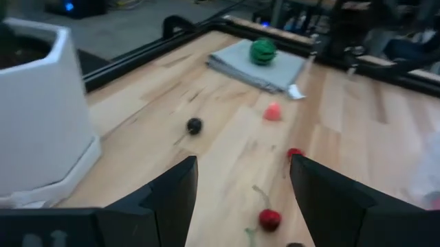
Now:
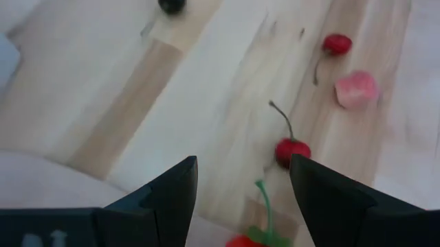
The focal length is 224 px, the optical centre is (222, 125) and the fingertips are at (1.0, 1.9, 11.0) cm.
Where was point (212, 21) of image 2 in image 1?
[217, 139]
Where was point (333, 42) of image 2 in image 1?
[292, 153]
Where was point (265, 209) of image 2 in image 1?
out of view
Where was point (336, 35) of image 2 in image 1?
[295, 148]
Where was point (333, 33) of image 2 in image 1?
[293, 147]
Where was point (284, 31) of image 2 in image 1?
[261, 147]
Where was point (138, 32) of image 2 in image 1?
[172, 143]
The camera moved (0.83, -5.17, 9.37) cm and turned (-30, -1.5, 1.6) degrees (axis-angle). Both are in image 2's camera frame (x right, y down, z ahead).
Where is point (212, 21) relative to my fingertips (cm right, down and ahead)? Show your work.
In image 1: (217, 139)
Lens distortion: small
Without the rotation = (217, 139) rotated by (30, 1.5, -1.6) degrees = (221, 14)
Parallax in x = 221 − 212 = 9 px, too small to triangulate
Depth ≈ 20.0 cm
Right of the camera = (x − centre x) × depth / focal length = (212 − 222) × 20.0 / 224 = -0.9 cm
Down from the camera = (y − centre y) × depth / focal length = (21 − 125) × 20.0 / 224 = -9.3 cm
Offset = (right, down, depth) − fingertips = (-0.9, -9.3, 20.0) − (1.0, 1.9, 11.0) = (-1.9, -11.2, 9.0) cm
Is that point where the fingertips would close? no
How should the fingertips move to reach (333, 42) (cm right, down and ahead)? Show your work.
In image 1: (292, 153)
Lens distortion: small
Without the rotation = (292, 153) rotated by (30, 1.5, -1.6) degrees = (304, 28)
Parallax in x = 304 − 333 = -29 px
Pixels from centre = 304 − 222 = 82 px
Depth = (focal length × move right − pixels from centre × move ahead) / parallax = (224 × 0.83 − 82 × 9.37) / (-29) = (185.92 − 768.34) / (-29) = -582.42 / (-29) = 20.1 cm
Right of the camera = (x − centre x) × depth / focal length = (333 − 222) × 20.1 / 224 = 10.0 cm
Down from the camera = (y − centre y) × depth / focal length = (42 − 125) × 20.1 / 224 = -7.4 cm
Offset = (right, down, depth) − fingertips = (10.0, -7.4, 20.1) − (1.0, 1.9, 11.0) = (9.0, -9.3, 9.1) cm
Is that point where the fingertips would close? no
